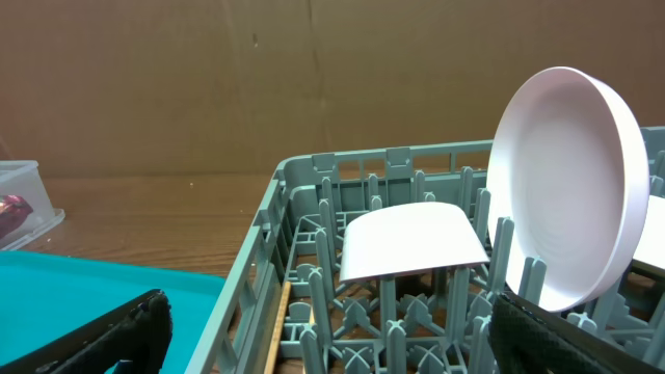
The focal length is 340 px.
the bowl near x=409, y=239 left/right of gripper:
Right
depth of the bowl:
240 mm
